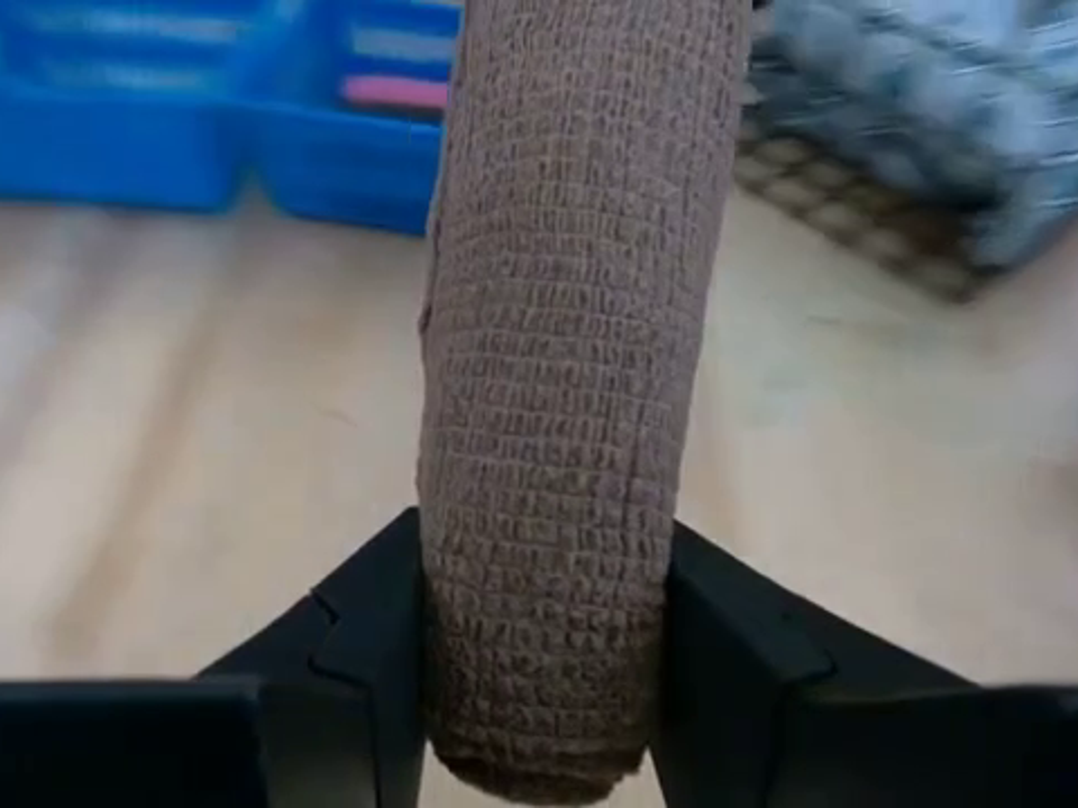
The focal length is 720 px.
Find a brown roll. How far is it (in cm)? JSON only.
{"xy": [594, 111], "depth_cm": 7.6}
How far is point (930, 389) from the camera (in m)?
0.268
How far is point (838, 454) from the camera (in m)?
0.247
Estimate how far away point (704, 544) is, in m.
0.087
